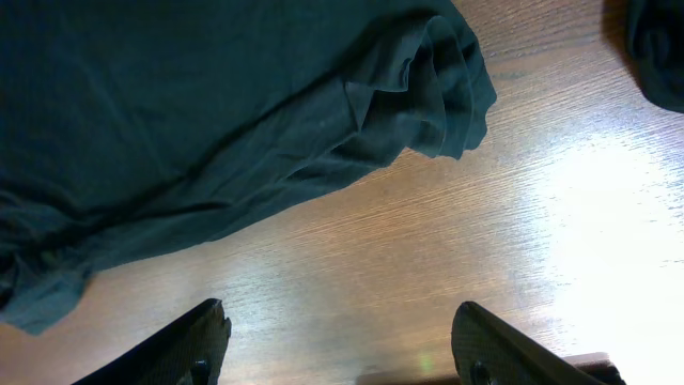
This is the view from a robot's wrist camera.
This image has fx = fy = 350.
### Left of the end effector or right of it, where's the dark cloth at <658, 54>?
right

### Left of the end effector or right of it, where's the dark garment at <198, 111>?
left

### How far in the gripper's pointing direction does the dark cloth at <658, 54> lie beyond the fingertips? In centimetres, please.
16.2 centimetres

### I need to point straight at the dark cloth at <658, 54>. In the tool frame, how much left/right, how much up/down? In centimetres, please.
20.0 centimetres to the right; 6.0 centimetres up

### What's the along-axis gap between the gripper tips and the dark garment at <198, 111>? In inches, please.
9.3 inches

